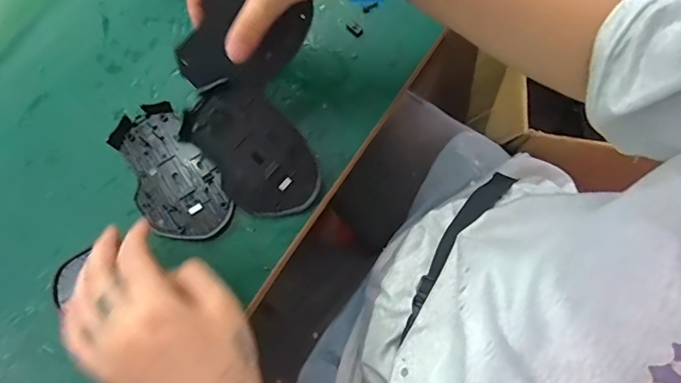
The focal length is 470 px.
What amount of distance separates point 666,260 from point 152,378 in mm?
279

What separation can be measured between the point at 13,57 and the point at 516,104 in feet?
1.664

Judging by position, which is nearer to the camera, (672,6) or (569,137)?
(672,6)

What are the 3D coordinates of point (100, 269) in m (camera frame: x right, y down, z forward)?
(-0.149, 0.049, 0.292)

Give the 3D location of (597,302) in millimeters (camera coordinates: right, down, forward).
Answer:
(130, 56, 237)

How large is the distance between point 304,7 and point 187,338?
0.783ft

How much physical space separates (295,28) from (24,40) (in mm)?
243

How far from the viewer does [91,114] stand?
0.396 meters

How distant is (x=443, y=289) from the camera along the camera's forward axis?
376mm

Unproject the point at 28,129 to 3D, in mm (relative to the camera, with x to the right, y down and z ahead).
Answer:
(-261, -52, 392)

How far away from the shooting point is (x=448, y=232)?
415 millimetres

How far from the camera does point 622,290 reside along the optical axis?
230mm

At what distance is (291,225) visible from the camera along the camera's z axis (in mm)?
379

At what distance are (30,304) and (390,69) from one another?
345mm

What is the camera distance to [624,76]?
0.309 meters

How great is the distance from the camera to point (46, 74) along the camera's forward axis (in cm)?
39.8

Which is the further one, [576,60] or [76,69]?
[76,69]

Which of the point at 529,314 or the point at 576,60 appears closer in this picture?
the point at 529,314

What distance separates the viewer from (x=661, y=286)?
21.5 centimetres

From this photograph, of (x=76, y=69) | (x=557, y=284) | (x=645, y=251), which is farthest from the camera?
(x=76, y=69)

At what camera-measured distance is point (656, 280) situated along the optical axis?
0.716 feet

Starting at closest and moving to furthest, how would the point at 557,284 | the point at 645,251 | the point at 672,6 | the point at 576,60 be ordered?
the point at 645,251, the point at 557,284, the point at 672,6, the point at 576,60

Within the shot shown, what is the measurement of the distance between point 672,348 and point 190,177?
1.080ft
